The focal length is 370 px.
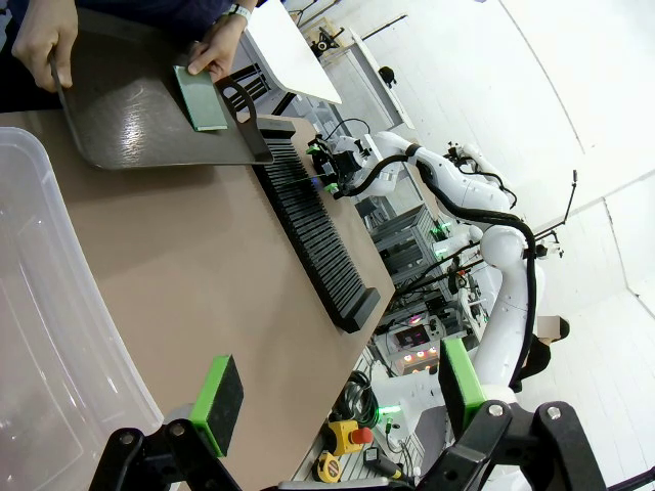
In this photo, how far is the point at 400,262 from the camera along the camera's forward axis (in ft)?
9.149

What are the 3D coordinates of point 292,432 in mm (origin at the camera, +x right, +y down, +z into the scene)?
(-54, 275, 516)

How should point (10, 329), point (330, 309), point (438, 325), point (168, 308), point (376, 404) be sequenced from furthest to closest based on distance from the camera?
point (438, 325) > point (376, 404) > point (330, 309) > point (168, 308) > point (10, 329)

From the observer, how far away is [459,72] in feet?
12.161

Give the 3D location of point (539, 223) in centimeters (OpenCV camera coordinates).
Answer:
(252.8, -32.9, 392.1)

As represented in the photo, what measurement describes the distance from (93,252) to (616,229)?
16.088ft

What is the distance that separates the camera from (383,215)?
316.4cm

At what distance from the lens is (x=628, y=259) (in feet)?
11.558

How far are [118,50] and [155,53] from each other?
0.284 ft

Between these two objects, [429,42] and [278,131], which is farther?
[429,42]

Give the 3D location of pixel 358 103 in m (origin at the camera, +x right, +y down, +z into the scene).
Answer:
(0.348, -1.652, 3.933)

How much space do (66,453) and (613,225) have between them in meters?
4.951

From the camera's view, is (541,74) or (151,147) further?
(541,74)

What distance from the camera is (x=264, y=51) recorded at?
1079mm

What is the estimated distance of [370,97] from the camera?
12.626 ft

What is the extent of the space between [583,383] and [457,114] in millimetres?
3337

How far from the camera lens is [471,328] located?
2594 mm

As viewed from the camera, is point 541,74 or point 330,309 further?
point 541,74

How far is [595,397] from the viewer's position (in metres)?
2.905

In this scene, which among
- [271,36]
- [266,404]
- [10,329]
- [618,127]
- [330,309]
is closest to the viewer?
[10,329]

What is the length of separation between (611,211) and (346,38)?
366.2cm

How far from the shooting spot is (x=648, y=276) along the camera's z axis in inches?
135.85

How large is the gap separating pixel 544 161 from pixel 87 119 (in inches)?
173.31
